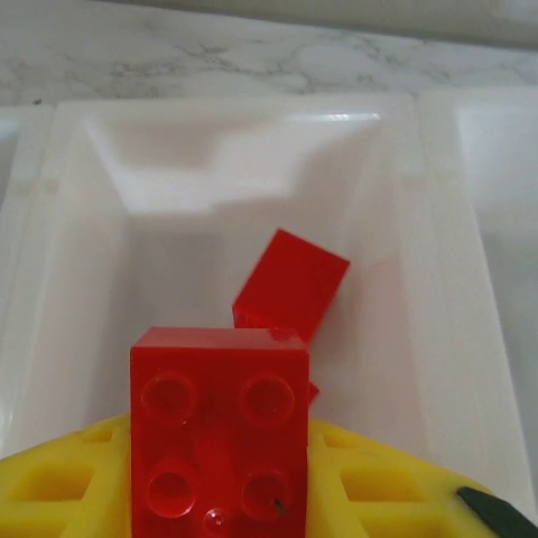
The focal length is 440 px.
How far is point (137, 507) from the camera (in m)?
0.073
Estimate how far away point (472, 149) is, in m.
0.152
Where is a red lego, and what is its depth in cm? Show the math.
Location: (220, 395)
Edge pixels: (131, 432), (307, 432)
Size in pixels = 307 - 131 = 176 px
Real size ≈ 2.9 cm
Depth = focal length * real size / size in pixels = 440 * 2.9 / 176 = 7.2 cm
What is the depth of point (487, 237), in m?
0.200
